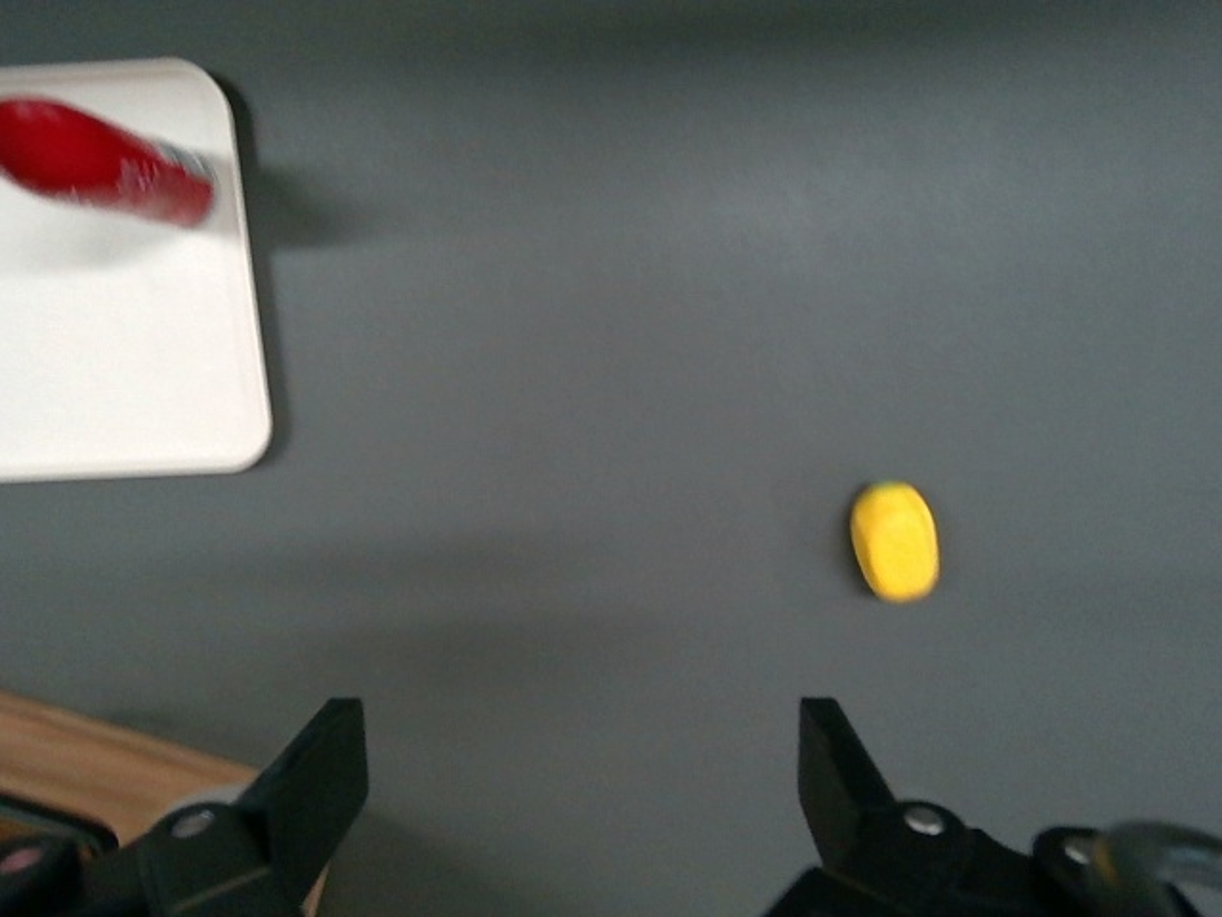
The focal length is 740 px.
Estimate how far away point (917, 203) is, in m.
0.485
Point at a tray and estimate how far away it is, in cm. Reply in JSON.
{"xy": [121, 365], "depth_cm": 50.9}
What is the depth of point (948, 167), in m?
0.481
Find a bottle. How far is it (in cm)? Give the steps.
Position in the image: (102, 161)
Opposite edges: (91, 205), (114, 124)
Span in pixels = √((114 − 91)² + (205 − 124)²) = 84 px
Real span ≈ 4.5 cm
Depth = focal length × real span ÷ span in pixels = 740 × 4.5 ÷ 84 = 39.6 cm
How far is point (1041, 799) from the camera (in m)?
0.564
